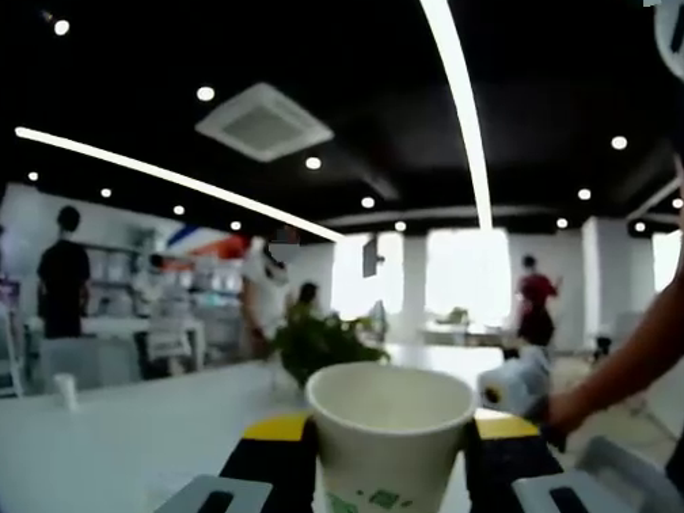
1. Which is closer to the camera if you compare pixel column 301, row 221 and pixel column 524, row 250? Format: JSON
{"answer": "pixel column 524, row 250"}
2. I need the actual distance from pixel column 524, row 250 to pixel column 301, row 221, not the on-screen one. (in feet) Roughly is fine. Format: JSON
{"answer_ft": 14}
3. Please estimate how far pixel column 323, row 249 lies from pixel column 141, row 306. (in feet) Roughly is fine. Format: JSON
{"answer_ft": 14}
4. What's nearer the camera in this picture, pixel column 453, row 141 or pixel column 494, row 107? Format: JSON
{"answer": "pixel column 494, row 107"}
